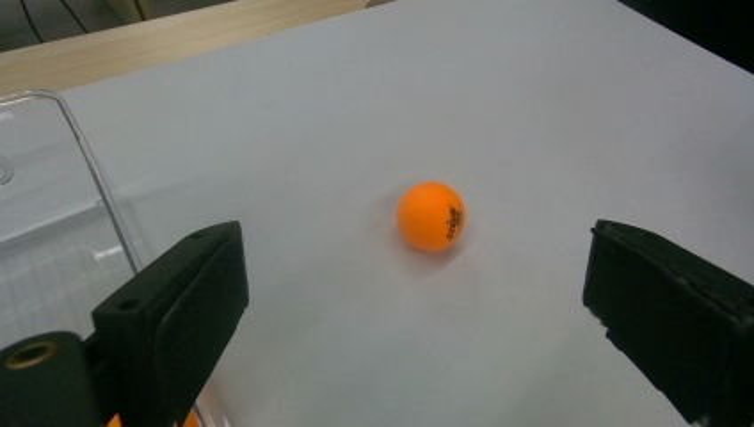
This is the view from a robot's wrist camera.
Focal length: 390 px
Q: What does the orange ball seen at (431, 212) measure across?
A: 37 mm
